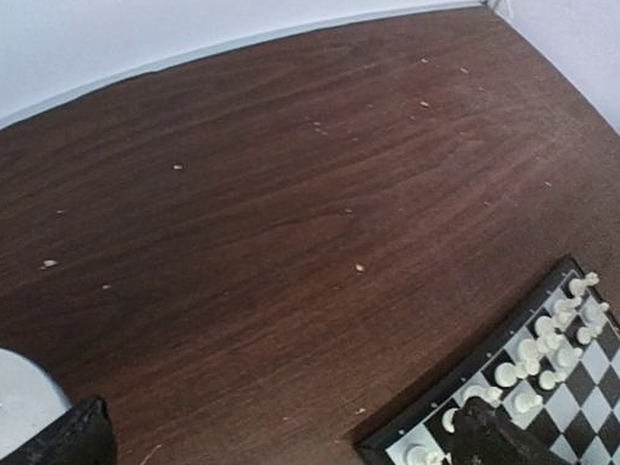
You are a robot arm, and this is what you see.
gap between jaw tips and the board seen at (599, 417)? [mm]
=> 346 mm
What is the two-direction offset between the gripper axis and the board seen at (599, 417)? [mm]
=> right 277 mm, down 182 mm
